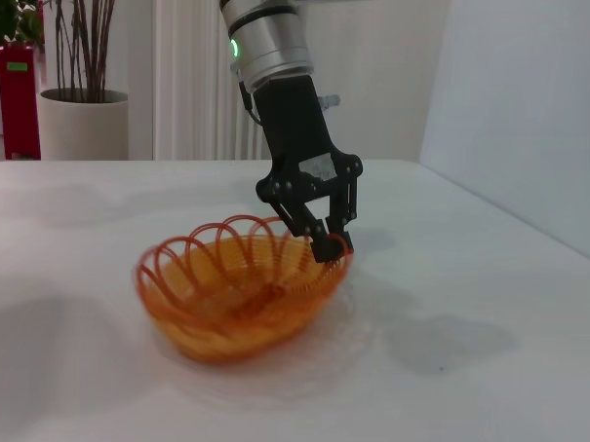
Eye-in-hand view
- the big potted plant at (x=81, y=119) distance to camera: 2.154 m
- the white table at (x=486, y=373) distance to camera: 0.384 m
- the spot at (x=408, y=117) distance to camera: 1.181 m
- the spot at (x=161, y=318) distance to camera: 0.359 m
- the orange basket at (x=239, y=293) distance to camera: 0.452 m
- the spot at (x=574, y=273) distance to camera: 0.543 m
